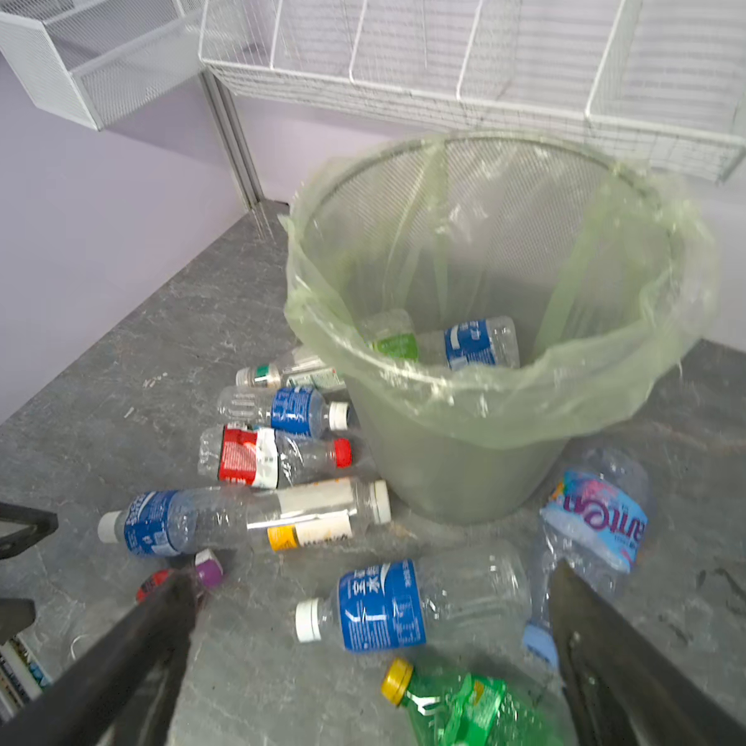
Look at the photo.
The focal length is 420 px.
Give the fingertip-relative position of the round pale-green bagged bin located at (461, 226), gripper frame.
A) left by 96 millimetres, then up by 9 millimetres, then forward by 370 millimetres
B) right by 96 millimetres, then up by 9 millimetres, then forward by 370 millimetres
-> B)
How far forward, along the gripper's axis, is the green bottle from the tips of the jaws?
A) 55 millimetres
B) 119 millimetres
C) 259 millimetres
-> B)
The gripper needs to line up with the green bottle; what side-to-side move does that take?
A) right by 74 millimetres
B) left by 74 millimetres
-> A)
Estimate the vertical offset, in the tool frame, from the end-effector axis to the green bottle.
A) down by 297 millimetres
B) up by 297 millimetres
-> A)
